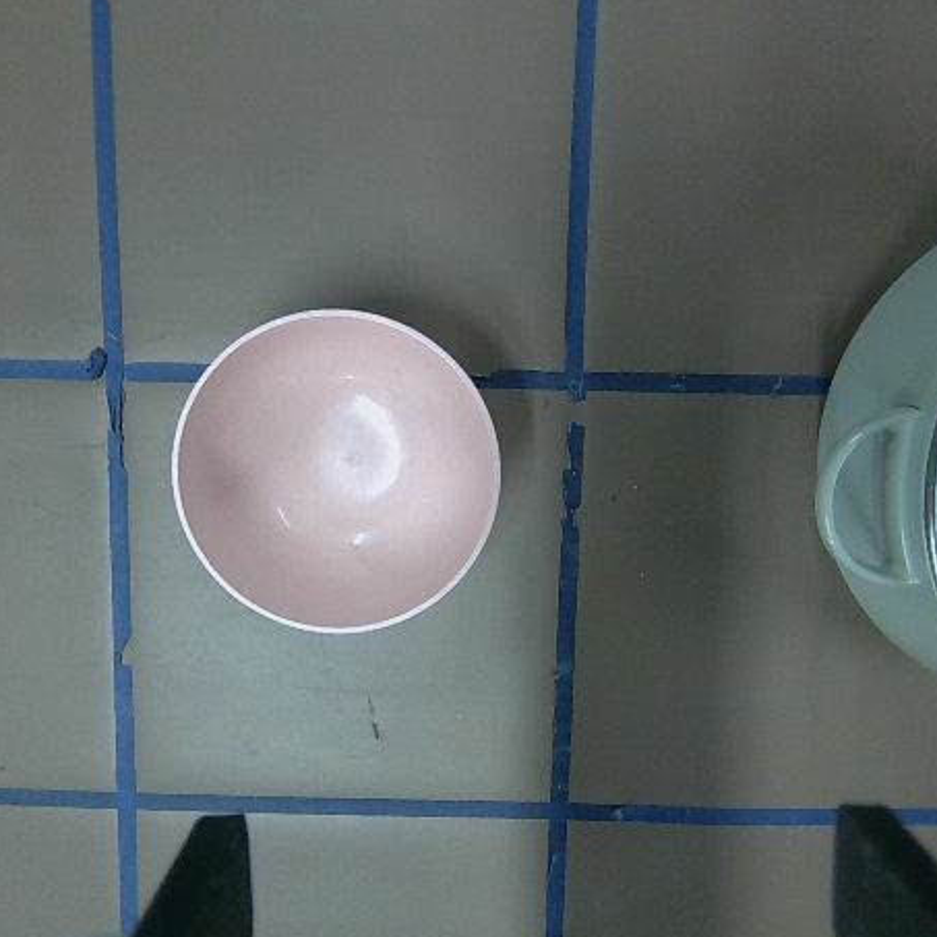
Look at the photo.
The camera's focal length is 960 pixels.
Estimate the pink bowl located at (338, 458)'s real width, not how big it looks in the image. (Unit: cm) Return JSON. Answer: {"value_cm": 14.8}
